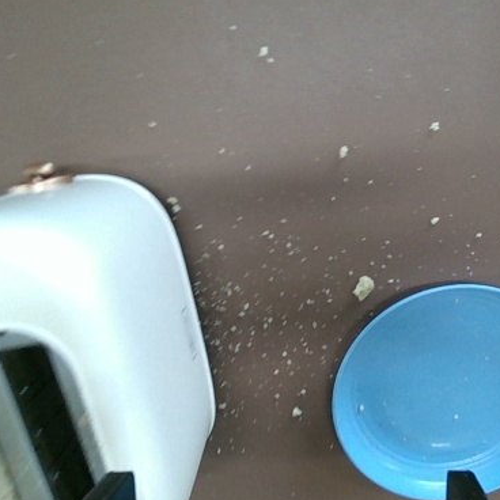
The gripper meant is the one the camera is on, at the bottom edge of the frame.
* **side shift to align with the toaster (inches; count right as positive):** -4.5
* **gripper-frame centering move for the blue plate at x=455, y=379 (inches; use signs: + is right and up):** 4.6, -1.7
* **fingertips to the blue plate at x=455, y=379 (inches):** 11.8
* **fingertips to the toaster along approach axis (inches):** 3.0
